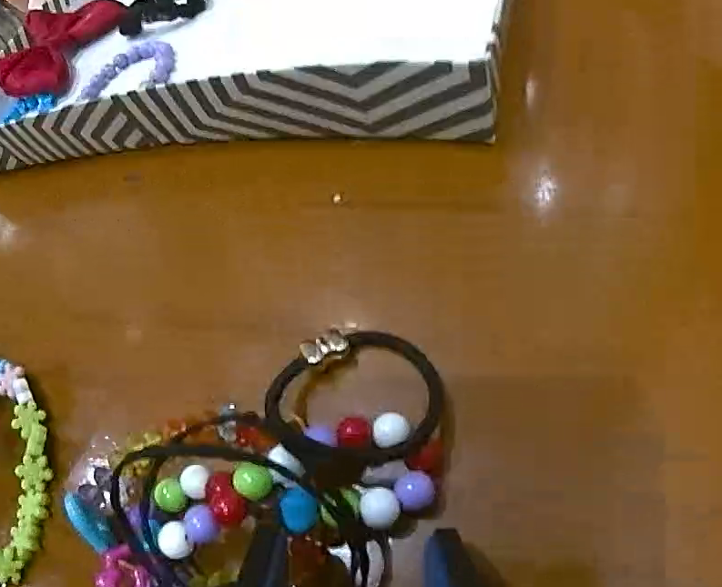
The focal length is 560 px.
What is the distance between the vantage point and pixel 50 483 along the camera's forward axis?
0.526 feet

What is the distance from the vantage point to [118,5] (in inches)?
13.16

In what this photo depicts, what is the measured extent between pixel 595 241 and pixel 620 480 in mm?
72

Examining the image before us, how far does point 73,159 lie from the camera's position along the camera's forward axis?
26.2 centimetres

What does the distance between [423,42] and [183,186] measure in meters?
0.119

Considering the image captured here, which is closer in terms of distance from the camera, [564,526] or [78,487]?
[564,526]

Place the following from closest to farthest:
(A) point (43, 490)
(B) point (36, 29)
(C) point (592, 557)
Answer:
1. (C) point (592, 557)
2. (A) point (43, 490)
3. (B) point (36, 29)

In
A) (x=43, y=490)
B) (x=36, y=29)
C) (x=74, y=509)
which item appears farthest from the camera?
(x=36, y=29)

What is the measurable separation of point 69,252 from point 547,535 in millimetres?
214

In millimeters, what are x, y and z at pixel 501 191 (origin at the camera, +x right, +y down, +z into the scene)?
(45, -34, 176)

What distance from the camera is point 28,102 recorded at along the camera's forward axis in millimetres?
308

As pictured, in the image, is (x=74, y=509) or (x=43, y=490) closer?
(x=74, y=509)

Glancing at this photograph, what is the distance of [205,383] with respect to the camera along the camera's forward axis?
165 millimetres

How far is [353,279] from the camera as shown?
171 mm

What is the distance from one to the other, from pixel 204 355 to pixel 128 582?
0.074 metres

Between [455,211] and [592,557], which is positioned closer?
[592,557]

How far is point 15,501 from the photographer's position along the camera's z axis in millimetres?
161

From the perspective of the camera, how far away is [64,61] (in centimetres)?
30.1

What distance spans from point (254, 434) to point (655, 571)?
0.359 ft

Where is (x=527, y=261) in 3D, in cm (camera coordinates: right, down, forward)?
(4.9, -1.0, 15.9)

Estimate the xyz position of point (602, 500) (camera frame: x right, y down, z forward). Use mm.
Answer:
(59, 48, 119)

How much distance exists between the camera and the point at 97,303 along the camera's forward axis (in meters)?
0.198

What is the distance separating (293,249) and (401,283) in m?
0.040
